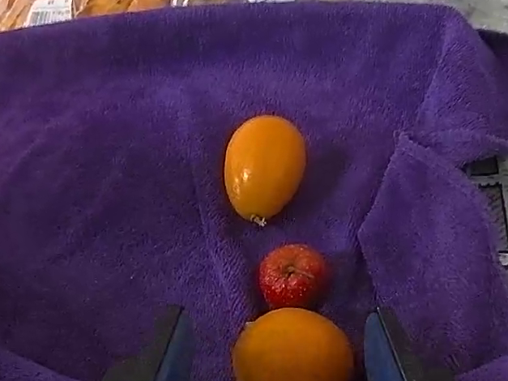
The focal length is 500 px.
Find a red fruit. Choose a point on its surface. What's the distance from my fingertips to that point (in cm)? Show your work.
Where the fingertips would meet: at (282, 331), depth ~ 12.9 cm
Red fruit: at (293, 276), depth ~ 15.7 cm
Forward = object depth - fingertip depth = 15.7 - 12.9 = 2.8 cm
Right of the fingertips ~ 0.4 cm
Down from the fingertips ~ -1.0 cm
Distance = sqrt(forward**2 + right**2 + down**2) = sqrt(2.8**2 + 0.4**2 + (-1.0)**2) = 3.0 cm
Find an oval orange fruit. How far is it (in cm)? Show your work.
Location: (266, 151)
Edge pixels: (244, 218), (280, 117)
Span in pixels = sqrt((280 - 244)**2 + (218 - 117)**2) = 107 px
Physical span ~ 4.0 cm
Distance from the camera = focal length * physical span / span in pixels = 500 * 4.0 / 107 = 18.7 cm
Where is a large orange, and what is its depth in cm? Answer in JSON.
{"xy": [293, 363], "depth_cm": 12.8}
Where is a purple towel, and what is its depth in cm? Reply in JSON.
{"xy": [91, 133], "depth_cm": 25.2}
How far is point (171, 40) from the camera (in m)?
0.268
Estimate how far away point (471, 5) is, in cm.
26.6
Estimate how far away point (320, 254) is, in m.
0.164
